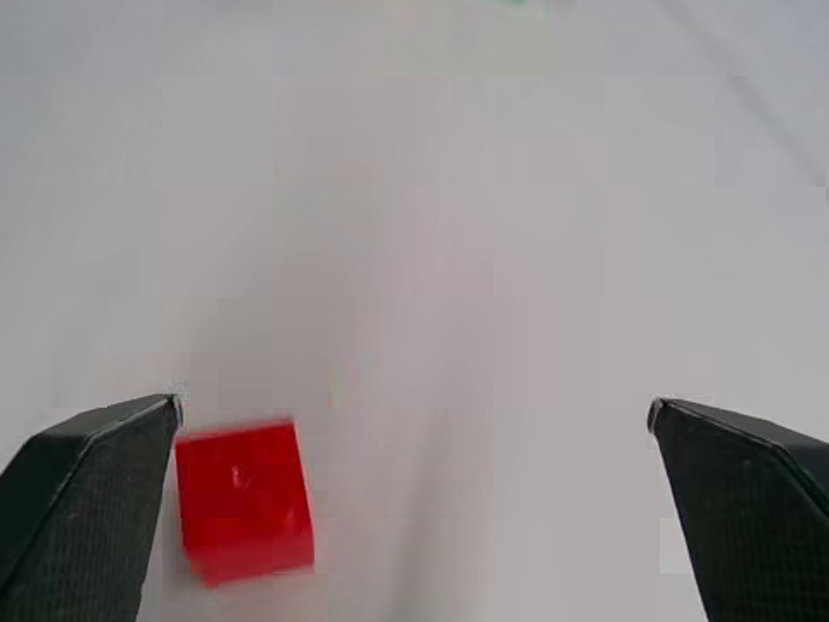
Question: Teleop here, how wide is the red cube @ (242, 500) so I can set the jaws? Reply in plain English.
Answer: Best guess: 2.9 centimetres.

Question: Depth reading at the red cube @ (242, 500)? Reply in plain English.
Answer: It's about 15.6 centimetres away.

